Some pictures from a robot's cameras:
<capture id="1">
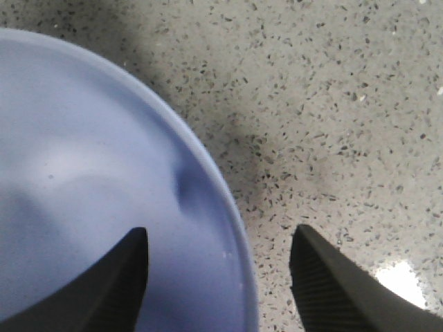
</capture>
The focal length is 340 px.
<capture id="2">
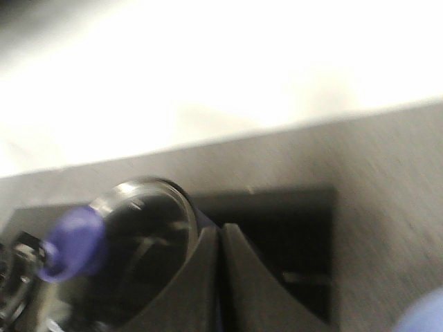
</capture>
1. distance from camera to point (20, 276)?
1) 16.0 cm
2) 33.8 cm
2
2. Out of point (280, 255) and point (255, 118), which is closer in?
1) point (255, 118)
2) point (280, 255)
2
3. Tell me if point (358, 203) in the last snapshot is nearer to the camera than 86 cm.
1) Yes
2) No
1
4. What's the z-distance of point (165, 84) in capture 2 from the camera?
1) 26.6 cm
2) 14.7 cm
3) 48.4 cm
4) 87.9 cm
3
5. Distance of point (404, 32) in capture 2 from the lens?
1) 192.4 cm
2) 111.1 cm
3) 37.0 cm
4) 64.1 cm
3
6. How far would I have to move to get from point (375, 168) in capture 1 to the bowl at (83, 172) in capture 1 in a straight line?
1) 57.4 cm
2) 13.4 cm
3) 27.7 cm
2
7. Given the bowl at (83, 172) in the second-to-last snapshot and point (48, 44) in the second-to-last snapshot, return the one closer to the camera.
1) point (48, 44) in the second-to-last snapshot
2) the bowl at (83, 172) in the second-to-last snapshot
1
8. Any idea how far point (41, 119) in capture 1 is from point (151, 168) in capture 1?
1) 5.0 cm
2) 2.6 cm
1
